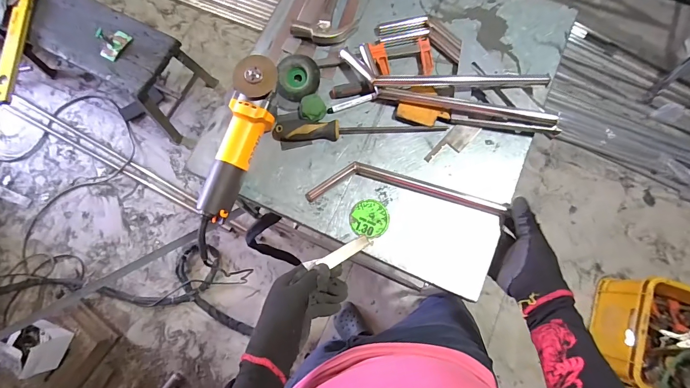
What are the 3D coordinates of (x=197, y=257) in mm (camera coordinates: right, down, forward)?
(-636, 273, 1463)

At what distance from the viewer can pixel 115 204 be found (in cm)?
154.4

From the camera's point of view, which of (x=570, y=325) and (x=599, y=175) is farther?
(x=599, y=175)

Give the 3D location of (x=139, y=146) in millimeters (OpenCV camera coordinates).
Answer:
(-967, -223, 1599)

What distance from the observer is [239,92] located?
22.13 inches

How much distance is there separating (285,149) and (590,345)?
0.533m

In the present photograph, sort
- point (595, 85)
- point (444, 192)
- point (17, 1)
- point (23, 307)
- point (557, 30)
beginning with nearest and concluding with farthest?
point (444, 192)
point (557, 30)
point (17, 1)
point (23, 307)
point (595, 85)

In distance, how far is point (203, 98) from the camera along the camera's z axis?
164.5 cm

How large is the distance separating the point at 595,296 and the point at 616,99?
36.44 inches

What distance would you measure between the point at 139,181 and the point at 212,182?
4.065 ft

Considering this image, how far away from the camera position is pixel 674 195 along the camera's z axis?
146.9cm

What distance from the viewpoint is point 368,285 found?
4.647 ft

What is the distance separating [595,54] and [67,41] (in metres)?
2.259

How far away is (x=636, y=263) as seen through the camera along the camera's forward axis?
144.9 cm

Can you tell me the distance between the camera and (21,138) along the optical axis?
167.8 centimetres

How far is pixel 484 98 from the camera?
0.615m

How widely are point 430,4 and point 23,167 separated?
1.983m

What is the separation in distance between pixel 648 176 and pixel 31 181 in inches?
110.49

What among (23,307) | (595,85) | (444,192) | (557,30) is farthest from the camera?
(595,85)

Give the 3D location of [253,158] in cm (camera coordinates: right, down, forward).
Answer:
(-16.8, -6.5, 62.6)

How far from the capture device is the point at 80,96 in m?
1.694

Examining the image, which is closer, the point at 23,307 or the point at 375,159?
the point at 375,159
